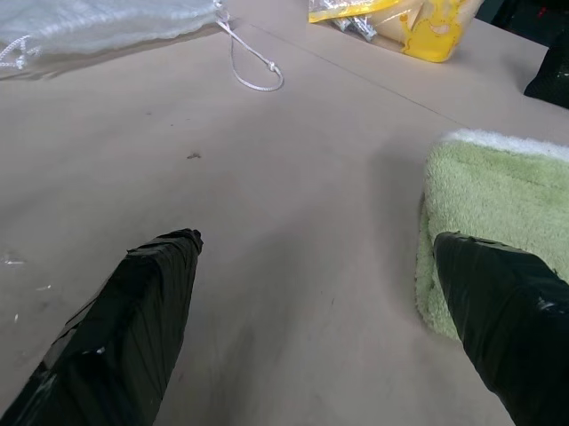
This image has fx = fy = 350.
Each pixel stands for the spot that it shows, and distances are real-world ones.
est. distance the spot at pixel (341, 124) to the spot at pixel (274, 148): 7.1 cm
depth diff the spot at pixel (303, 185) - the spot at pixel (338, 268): 4.1 cm
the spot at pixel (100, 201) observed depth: 17.9 cm
